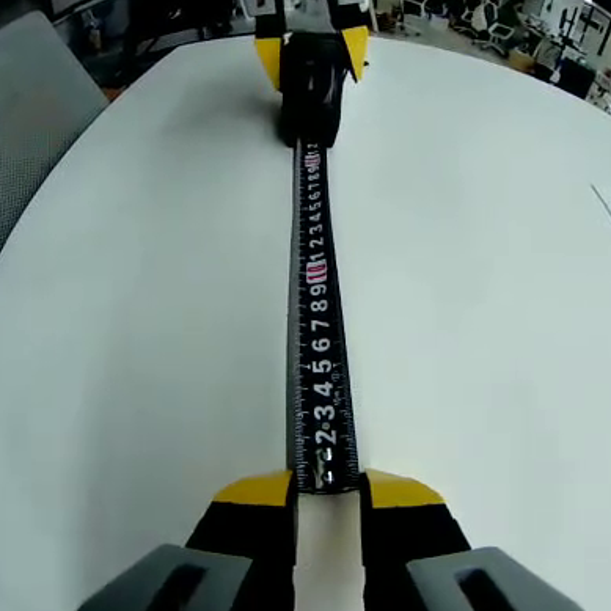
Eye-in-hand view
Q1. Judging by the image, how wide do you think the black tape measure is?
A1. 2.4cm, roughly.

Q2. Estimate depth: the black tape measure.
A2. Roughly 11.4cm.

